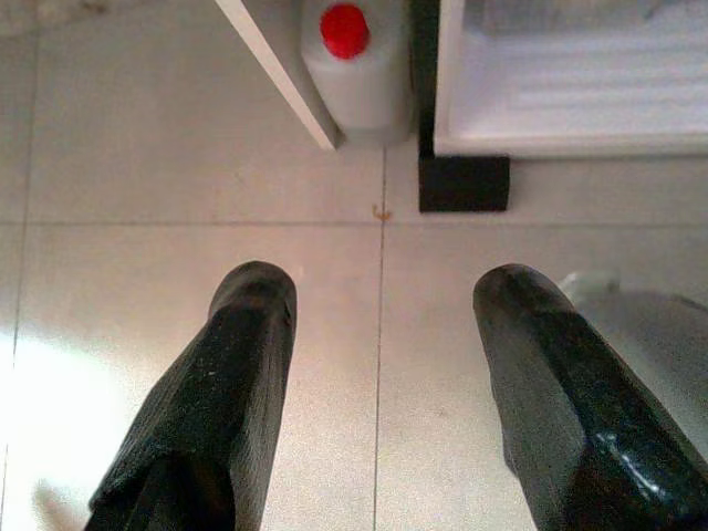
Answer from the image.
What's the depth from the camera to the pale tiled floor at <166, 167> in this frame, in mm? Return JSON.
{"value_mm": 653}

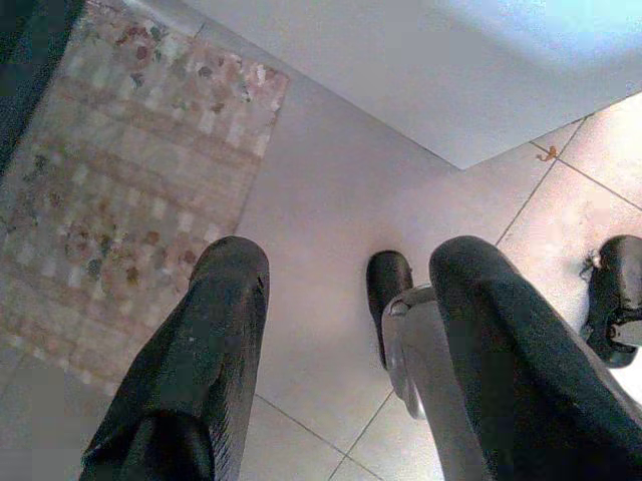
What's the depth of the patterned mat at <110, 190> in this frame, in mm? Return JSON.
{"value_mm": 656}

